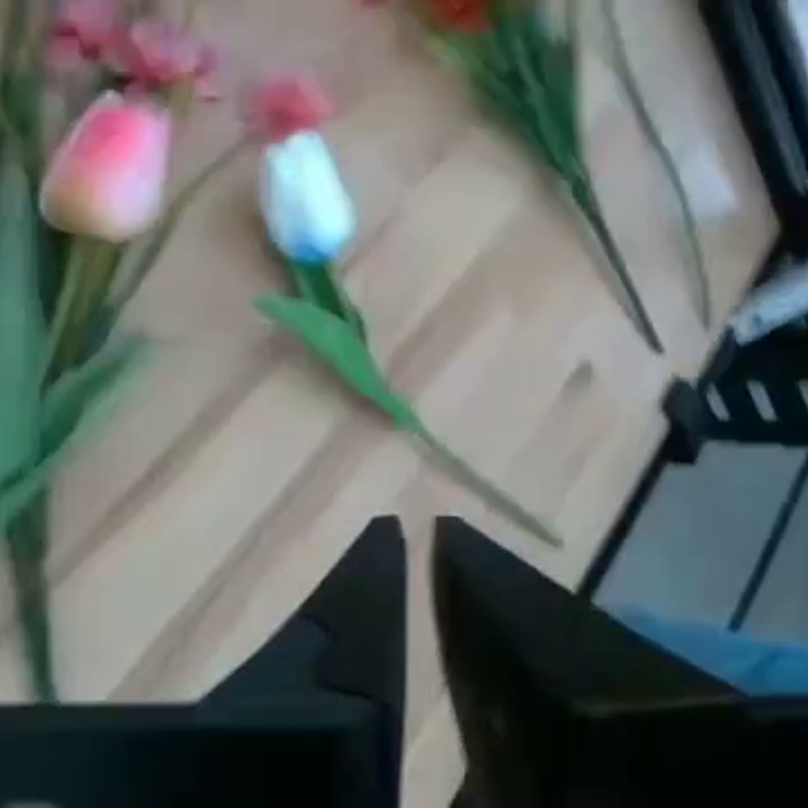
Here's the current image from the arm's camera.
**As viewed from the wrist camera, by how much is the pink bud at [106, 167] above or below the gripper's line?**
Up: 0.050 m

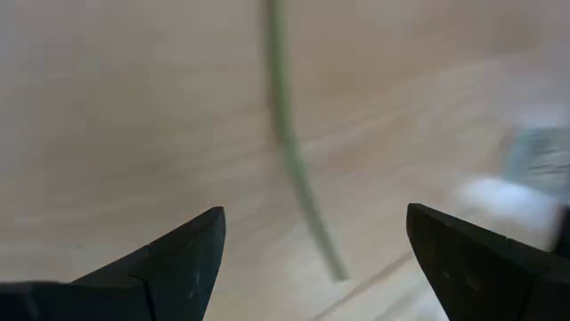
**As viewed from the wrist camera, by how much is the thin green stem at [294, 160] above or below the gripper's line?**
Up: 0.008 m

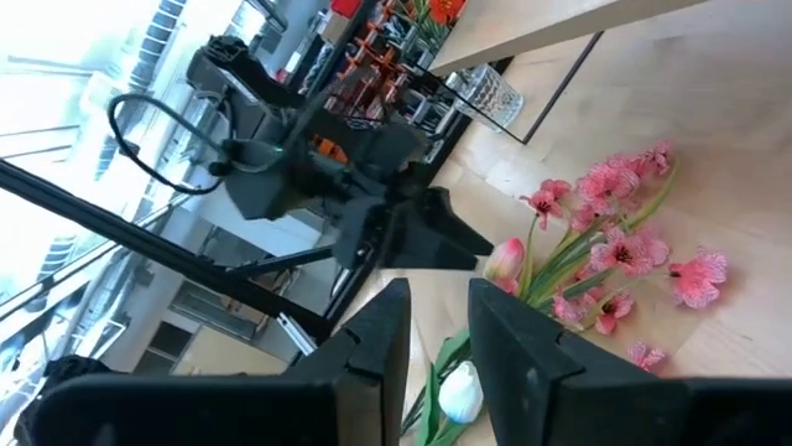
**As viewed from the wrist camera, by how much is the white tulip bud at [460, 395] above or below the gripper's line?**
Down: 0.168 m

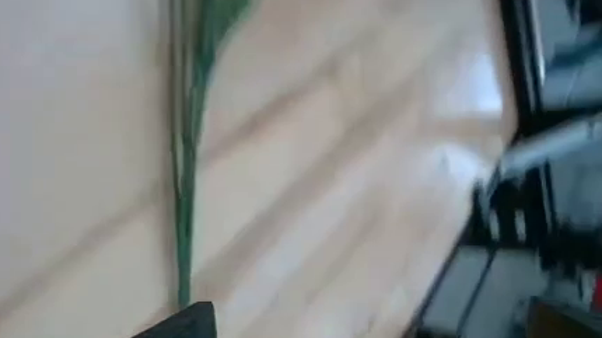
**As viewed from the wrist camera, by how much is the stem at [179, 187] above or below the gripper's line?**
Up: 0.002 m

